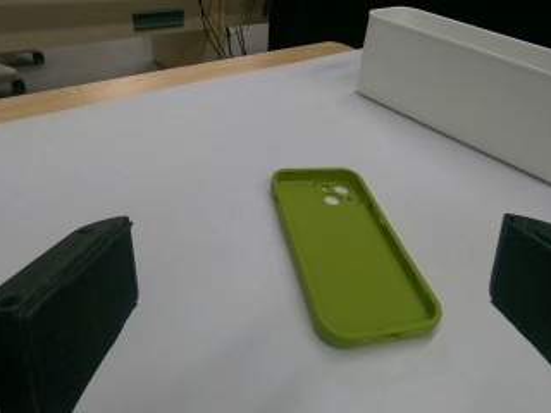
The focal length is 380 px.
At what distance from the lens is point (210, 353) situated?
7.49 inches

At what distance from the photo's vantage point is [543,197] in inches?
13.50

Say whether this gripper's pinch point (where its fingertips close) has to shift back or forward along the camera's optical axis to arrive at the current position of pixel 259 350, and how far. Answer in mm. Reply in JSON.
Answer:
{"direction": "forward", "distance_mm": 82}

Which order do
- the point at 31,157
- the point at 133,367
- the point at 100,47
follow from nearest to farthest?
the point at 133,367 < the point at 31,157 < the point at 100,47

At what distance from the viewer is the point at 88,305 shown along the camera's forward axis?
0.072 metres

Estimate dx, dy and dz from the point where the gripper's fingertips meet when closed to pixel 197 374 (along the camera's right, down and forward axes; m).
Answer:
(-0.047, 0.074, 0.068)

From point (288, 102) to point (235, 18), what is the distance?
1.406m

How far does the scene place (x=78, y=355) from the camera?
0.069m

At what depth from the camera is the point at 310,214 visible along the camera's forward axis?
11.05 inches

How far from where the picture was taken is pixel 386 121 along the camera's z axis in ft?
1.398

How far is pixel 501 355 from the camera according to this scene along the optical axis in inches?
8.27

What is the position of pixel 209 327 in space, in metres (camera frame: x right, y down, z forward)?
(-0.036, 0.066, 0.202)

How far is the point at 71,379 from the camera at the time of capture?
0.221 feet

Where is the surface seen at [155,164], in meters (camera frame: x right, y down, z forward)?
(-0.099, -0.035, 0.310)

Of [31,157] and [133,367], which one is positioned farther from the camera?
[31,157]

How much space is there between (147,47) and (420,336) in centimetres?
239.3

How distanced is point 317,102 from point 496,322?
302 millimetres

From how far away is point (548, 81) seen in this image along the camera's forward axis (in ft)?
1.066

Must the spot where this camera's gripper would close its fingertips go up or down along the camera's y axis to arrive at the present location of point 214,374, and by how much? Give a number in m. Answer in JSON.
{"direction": "down", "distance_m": 0.075}

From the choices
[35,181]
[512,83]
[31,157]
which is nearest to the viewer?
[35,181]

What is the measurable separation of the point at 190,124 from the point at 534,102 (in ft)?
1.054

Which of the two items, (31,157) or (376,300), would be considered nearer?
(376,300)

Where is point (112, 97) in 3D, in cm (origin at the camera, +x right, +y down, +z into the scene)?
(-18.7, -12.6, 42.7)

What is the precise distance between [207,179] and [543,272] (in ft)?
0.839

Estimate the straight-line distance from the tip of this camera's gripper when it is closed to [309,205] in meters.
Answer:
0.175

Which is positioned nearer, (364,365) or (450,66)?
(364,365)

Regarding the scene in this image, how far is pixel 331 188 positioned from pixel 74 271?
256mm
